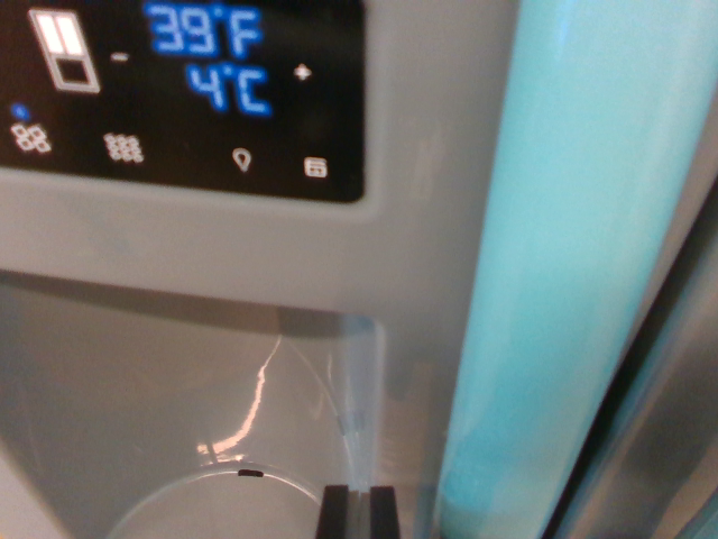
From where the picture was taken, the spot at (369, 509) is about 13.5 centimetres away.
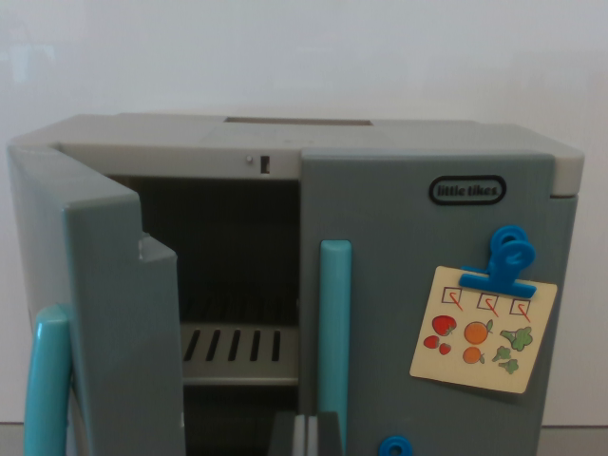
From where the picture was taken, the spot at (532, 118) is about 48.0 centimetres away.
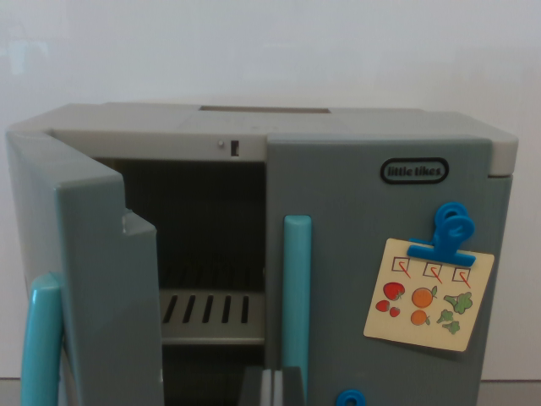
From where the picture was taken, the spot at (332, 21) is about 46.0 centimetres away.
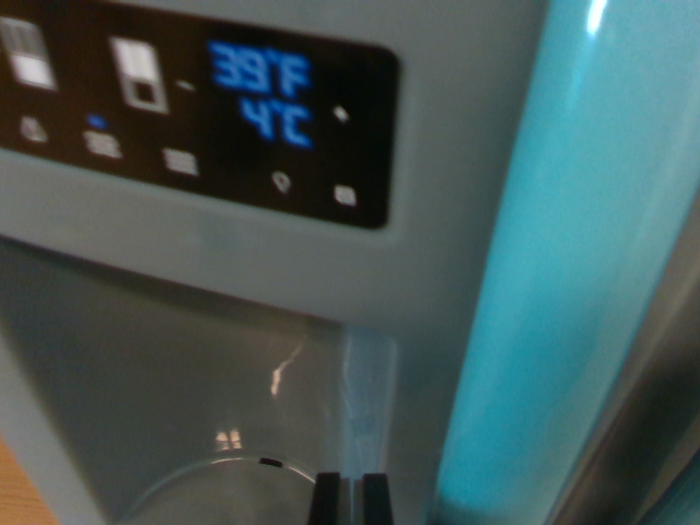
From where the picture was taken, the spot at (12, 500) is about 46.6 centimetres away.
